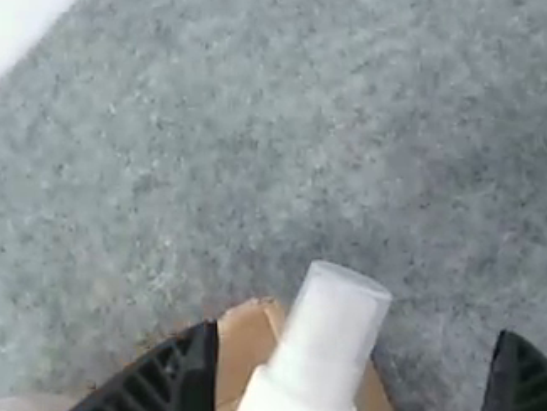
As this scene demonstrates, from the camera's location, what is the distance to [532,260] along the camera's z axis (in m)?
0.208

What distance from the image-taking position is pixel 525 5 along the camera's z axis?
0.728 feet

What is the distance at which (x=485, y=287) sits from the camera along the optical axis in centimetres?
21.3

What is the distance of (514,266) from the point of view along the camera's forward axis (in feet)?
0.688

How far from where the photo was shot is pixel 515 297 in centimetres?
20.7

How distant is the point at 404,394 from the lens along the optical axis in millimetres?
219
